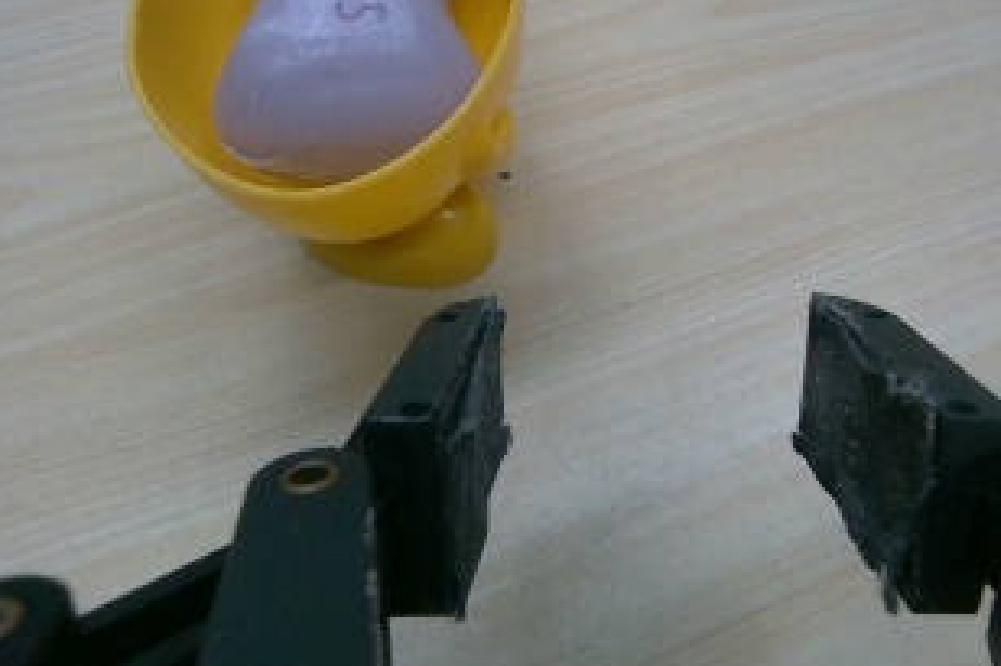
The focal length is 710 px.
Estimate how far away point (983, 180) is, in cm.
19.4
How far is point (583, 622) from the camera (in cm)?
12.7
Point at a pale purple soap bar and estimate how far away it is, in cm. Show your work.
Location: (352, 66)
Opposite edges: (235, 45), (466, 45)
Apparent size = 466 - 235 = 231 px
True size ~ 4.1 cm
Depth = focal length * true size / apparent size = 710 * 4.1 / 231 = 12.6 cm
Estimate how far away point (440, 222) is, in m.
0.14
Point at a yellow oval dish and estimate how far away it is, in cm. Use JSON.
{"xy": [394, 225], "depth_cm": 12.9}
